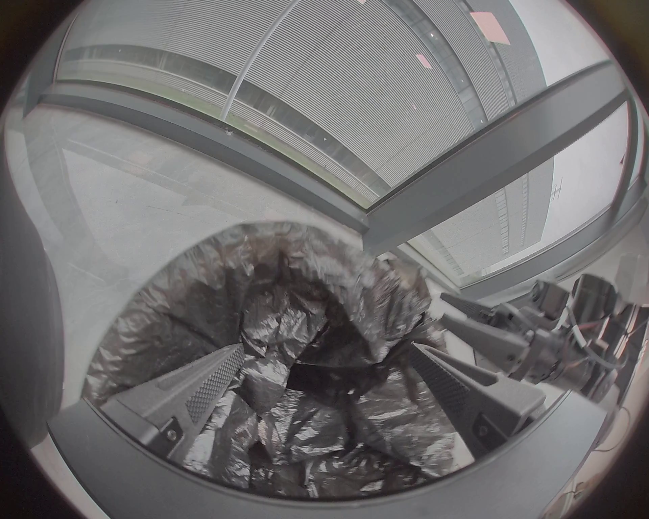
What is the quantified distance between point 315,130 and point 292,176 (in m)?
0.139

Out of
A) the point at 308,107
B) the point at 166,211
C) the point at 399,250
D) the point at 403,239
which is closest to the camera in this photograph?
the point at 166,211

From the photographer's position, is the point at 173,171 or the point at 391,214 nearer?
the point at 173,171

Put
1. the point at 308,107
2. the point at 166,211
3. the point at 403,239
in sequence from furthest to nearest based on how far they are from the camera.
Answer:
the point at 403,239 → the point at 308,107 → the point at 166,211

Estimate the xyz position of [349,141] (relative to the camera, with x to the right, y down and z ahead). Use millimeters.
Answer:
(68, -327, 423)

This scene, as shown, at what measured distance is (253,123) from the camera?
0.363 meters

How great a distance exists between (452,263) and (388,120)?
97.9 centimetres

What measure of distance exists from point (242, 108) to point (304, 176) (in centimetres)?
25.2

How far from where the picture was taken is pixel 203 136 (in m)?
0.303

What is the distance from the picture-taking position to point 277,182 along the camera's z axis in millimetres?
437

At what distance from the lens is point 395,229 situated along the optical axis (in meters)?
0.519

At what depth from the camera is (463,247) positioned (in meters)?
0.867

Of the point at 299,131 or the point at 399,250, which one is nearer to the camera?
the point at 299,131

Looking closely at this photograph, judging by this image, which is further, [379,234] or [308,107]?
[379,234]

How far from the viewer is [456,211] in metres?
0.416

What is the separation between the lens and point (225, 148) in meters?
0.340

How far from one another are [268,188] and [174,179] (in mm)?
227

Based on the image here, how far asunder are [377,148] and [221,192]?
1.399 ft

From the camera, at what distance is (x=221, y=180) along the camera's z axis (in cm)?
34.9

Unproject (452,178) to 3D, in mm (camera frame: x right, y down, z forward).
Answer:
(361, -230, 397)

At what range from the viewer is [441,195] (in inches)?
16.42

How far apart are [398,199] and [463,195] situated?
20.9 cm

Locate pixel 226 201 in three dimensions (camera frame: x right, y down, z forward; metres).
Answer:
(-0.211, -0.127, 0.339)
